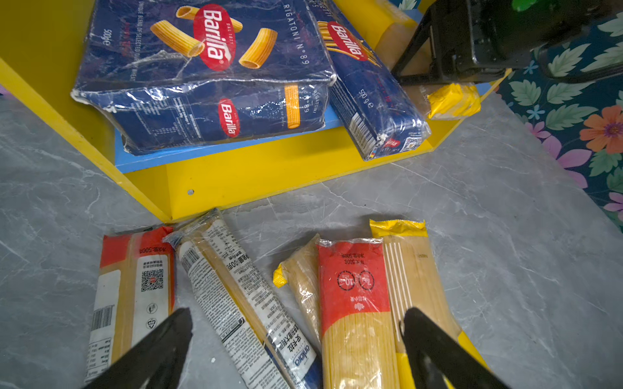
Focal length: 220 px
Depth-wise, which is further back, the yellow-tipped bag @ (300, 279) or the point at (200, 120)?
the yellow-tipped bag @ (300, 279)
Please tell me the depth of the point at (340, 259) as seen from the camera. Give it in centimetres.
27.2 centimetres
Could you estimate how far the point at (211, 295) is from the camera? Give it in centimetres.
26.8 centimetres
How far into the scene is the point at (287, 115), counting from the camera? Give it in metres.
0.209 metres
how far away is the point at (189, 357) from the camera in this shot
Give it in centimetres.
26.5 centimetres
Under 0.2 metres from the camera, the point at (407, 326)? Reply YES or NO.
YES
